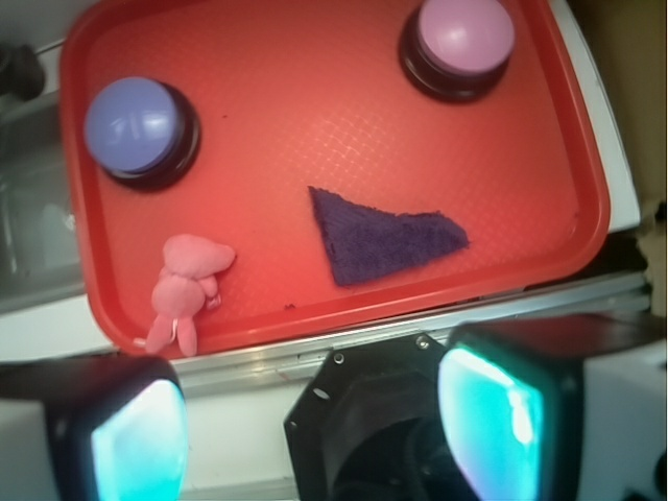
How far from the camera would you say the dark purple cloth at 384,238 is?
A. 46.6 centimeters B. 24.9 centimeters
B
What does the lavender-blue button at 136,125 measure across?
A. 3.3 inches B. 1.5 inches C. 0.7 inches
A
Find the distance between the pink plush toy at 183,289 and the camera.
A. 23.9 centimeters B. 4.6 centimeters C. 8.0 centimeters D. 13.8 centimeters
A
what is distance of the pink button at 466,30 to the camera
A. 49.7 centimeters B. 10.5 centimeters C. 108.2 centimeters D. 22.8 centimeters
D
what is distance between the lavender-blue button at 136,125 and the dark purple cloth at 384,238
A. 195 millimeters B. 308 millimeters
A
